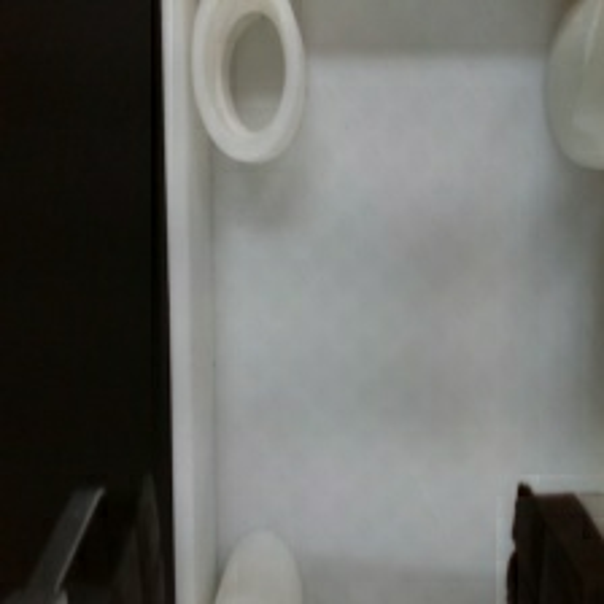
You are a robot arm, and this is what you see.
> Is the gap between the camera and the surface at <149, 74> smaller than 8 cm?
[1] No [2] Yes
1
> what is distance of the surface at <335, 101> to the camera
[1] 61.3 cm [2] 15.4 cm [3] 30.7 cm
2
> Range to the surface at <527, 481>?
[1] 27.6 cm [2] 16.0 cm
2
> Tell me the distance from the viewpoint to the surface at <481, 408>.
[1] 10.9 cm [2] 15.9 cm
2
> What distance separates the surface at <125, 195> from the camera?
[1] 25.8 cm [2] 10.5 cm [3] 16.5 cm
3
> Find the distance between the surface at <252, 57> and the camera.
[1] 15.4 cm [2] 9.6 cm
1
> Range to the surface at <330, 535>?
[1] 54.0 cm [2] 16.9 cm [3] 24.9 cm [4] 36.7 cm
2
